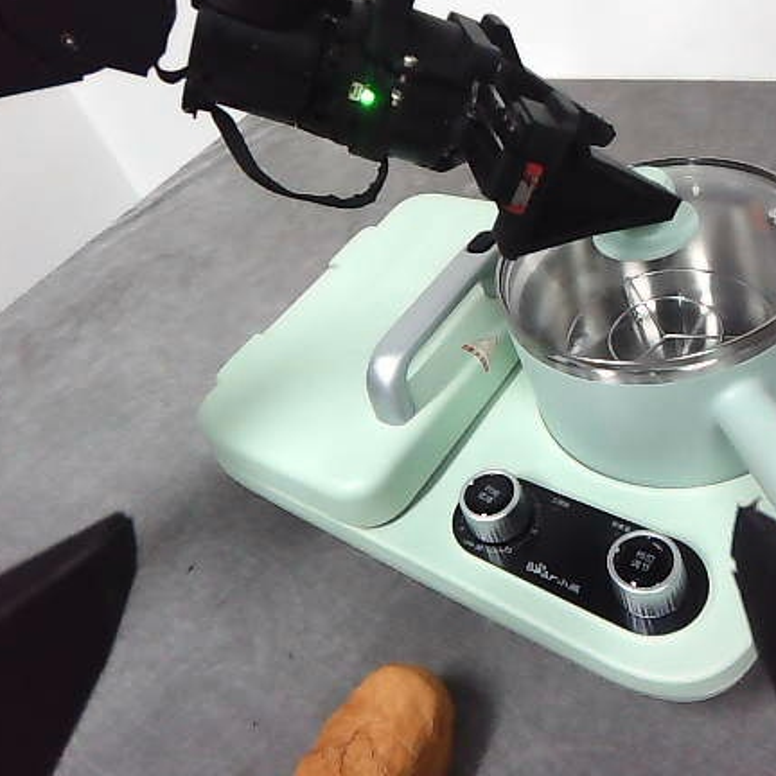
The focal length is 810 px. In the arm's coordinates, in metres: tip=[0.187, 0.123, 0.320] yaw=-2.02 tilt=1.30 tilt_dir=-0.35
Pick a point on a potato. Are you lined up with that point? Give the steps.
Potato: pixel (385, 728)
Where the gripper would land if it went straight down: below the picture
Offset right in the picture ~ -0.110 m
Offset up in the picture ~ 0.107 m
Picture right, in the arm's axes = (cos(yaw), sin(yaw)) = (cos(-2.02), sin(-2.02)) = (-0.434, -0.901)
Picture up, in the arm's axes = (-sin(yaw), cos(yaw)) = (0.901, -0.434)
Move = offset right * picture right + offset up * picture up = -0.110 * (-0.434, -0.901) + 0.107 * (0.901, -0.434) = (0.144, 0.053) m
Target = tip + move = (0.187, 0.123) + (0.144, 0.053) = (0.331, 0.176) m
Distance to move = sqrt(0.144**2 + 0.053**2) = 0.153 m
Lined up (within 0.02 m)? 0.153 >= 0.02, so no
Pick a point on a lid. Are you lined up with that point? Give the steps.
Lid: pixel (688, 257)
Where the gripper would land if it went straight down: below the picture
Offset right in the picture ~ 0.081 m
Offset up in the picture ~ 0.262 m
Picture right, in the arm's axes = (cos(yaw), sin(yaw)) = (cos(-2.02), sin(-2.02)) = (-0.434, -0.901)
Picture up, in the arm's axes = (-sin(yaw), cos(yaw)) = (0.901, -0.434)
Move = offset right * picture right + offset up * picture up = 0.081 * (-0.434, -0.901) + 0.262 * (0.901, -0.434) = (0.201, -0.187) m
Target = tip + move = (0.187, 0.123) + (0.201, -0.187) = (0.388, -0.064) m
Distance to move = sqrt(0.201**2 + (-0.187)**2) = 0.275 m
Lined up (within 0.02 m)? 0.275 >= 0.02, so no
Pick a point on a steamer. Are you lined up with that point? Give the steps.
Steamer: pixel (679, 388)
Where the gripper would land if it went straight down: below the picture
Offset right in the picture ~ 0.057 m
Offset up in the picture ~ 0.187 m
Picture right, in the arm's axes = (cos(yaw), sin(yaw)) = (cos(-2.02), sin(-2.02)) = (-0.434, -0.901)
Picture up, in the arm's axes = (-sin(yaw), cos(yaw)) = (0.901, -0.434)
Move = offset right * picture right + offset up * picture up = 0.057 * (-0.434, -0.901) + 0.187 * (0.901, -0.434) = (0.144, -0.133) m
Target = tip + move = (0.187, 0.123) + (0.144, -0.133) = (0.331, -0.010) m
Distance to move = sqrt(0.144**2 + (-0.133)**2) = 0.196 m
Lined up (within 0.02 m)? 0.196 >= 0.02, so no
